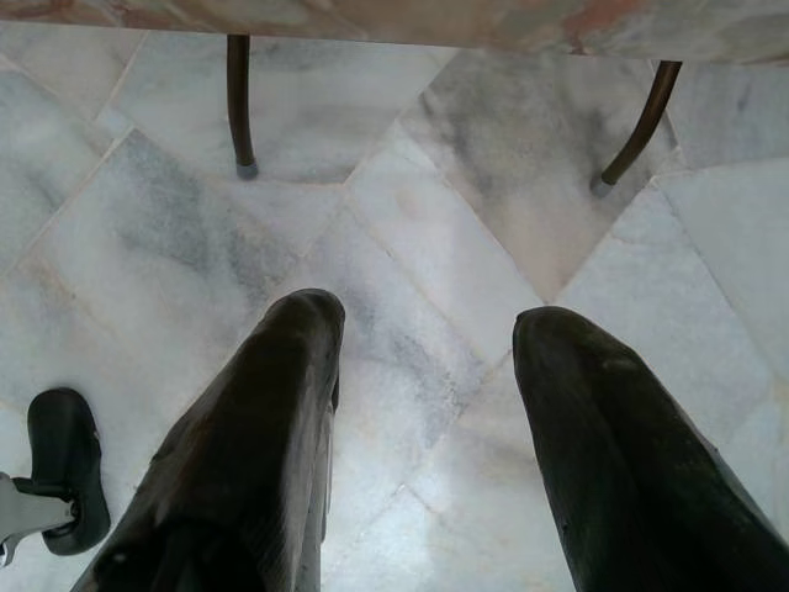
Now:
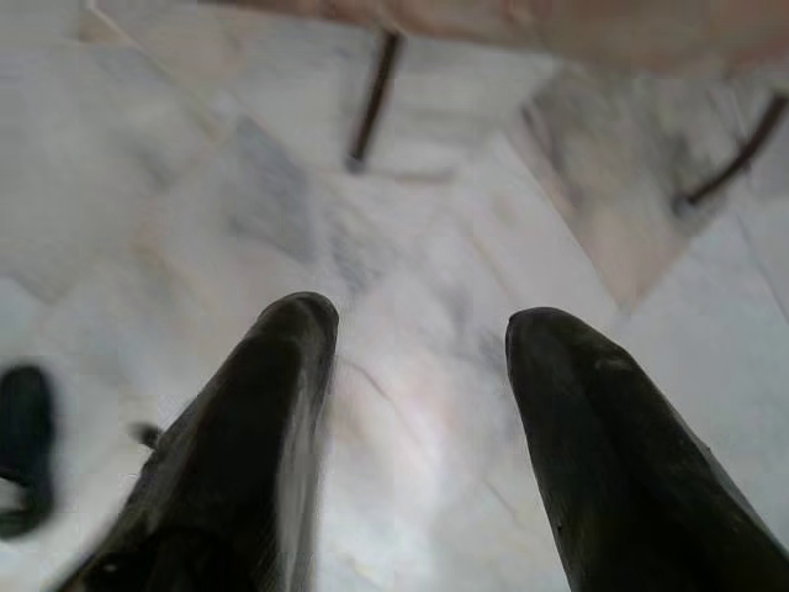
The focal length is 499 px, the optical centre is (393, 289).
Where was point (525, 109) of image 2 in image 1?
[424, 98]
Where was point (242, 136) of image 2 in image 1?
[130, 150]
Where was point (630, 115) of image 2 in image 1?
[539, 95]
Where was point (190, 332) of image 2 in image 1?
[91, 350]
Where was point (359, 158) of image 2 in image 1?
[244, 163]
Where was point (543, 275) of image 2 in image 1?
[453, 268]
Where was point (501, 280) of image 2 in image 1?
[408, 276]
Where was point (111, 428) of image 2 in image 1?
[16, 452]
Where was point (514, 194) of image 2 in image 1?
[417, 186]
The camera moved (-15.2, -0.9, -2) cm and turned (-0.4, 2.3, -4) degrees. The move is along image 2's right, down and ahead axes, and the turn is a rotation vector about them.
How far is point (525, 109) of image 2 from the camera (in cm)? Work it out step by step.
Match in image 1: (424, 98)
Lens distortion: small
With the camera's turn undone = (424, 98) rotated by (0.4, -2.3, 4) degrees = (417, 96)
Parallax in x = 417 - 525 = -108 px
Pixels from centre = 417 - 393 = 24 px
Depth = (focal length · move right - pixels from centre · move ahead) / parallax = (499 · (-15.2) - 24 · (-2)) / (-108) = (-7584.8 - (-48)) / (-108) = -7536.8 / (-108) = 69.8 cm
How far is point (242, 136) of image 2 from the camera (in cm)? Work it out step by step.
Match in image 1: (130, 150)
Lens distortion: small
With the camera's turn undone = (130, 150) rotated by (0.4, -2.3, 4) degrees = (114, 124)
Parallax in x = 114 - 242 = -128 px
Pixels from centre = 114 - 393 = -279 px
Depth = (focal length · move right - pixels from centre · move ahead) / parallax = (499 · (-15.2) - (-279) · (-2)) / (-128) = (-7584.8 - 558) / (-128) = -8142.8 / (-128) = 63.6 cm
